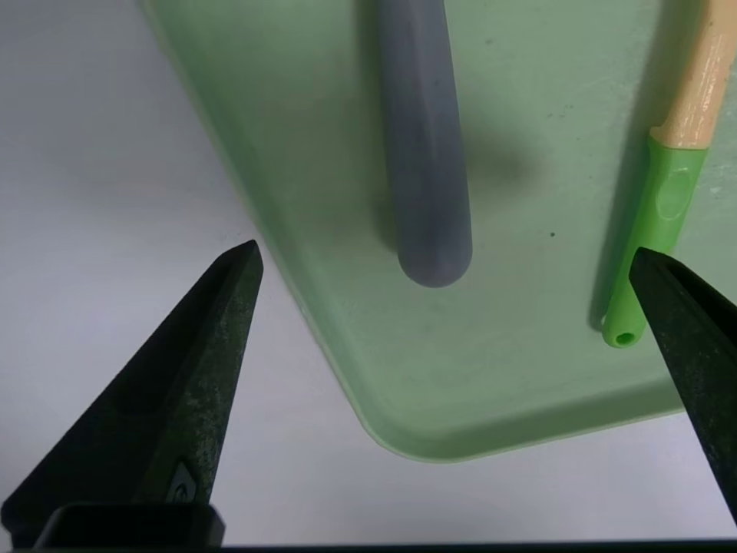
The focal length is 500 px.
Distance between the grey handle at pixel (424, 154) and the green handle at pixel (661, 207) please
[cm] Answer in JSON. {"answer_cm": 7.5}
Distance between the point at (286, 22) and the point at (626, 395) please
[cm] Answer in JSON. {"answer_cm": 18.5}
Distance between the point at (400, 458) and the point at (188, 114) please
[cm] Answer in JSON. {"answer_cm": 16.6}
Distance between the point at (91, 339) and the point at (593, 230) please
[cm] Answer in JSON. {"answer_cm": 19.5}
From the camera's point of view, is the point at (593, 230) or the point at (91, 339) farther away? Answer in JSON. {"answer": "point at (91, 339)"}
How far into the scene is the green handle at pixel (661, 207), counting from the camera, in cm? Answer in JSON. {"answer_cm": 14.3}
Tell me how far into the scene the grey handle at pixel (424, 154) sits, measured from the camera. [cm] Answer in JSON. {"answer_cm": 13.7}
I want to know how far the point at (400, 458) is from the camera. [cm] Answer in JSON. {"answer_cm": 22.7}
